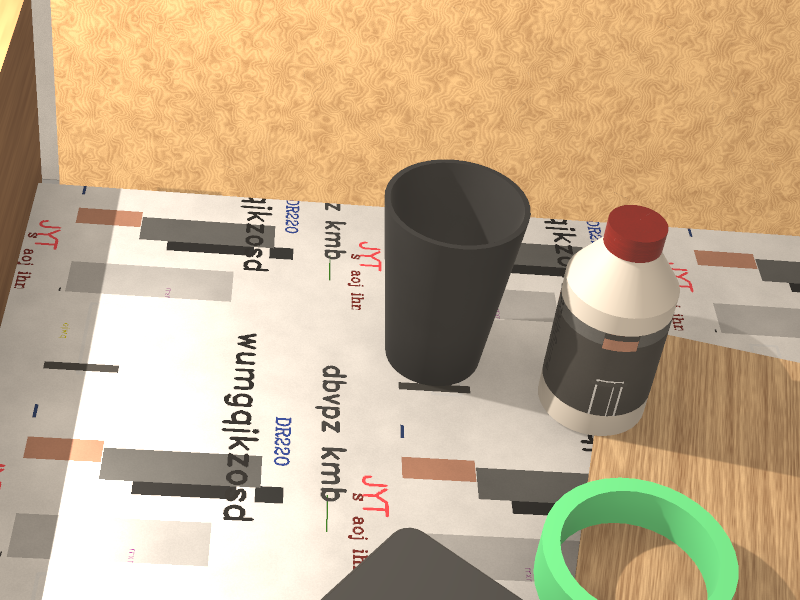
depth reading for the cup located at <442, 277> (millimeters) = 735
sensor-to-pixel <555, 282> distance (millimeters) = 875
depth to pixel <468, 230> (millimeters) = 795
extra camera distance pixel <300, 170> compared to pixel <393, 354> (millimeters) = 327
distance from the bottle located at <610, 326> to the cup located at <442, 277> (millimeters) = 87
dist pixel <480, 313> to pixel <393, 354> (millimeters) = 61
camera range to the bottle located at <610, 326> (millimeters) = 730
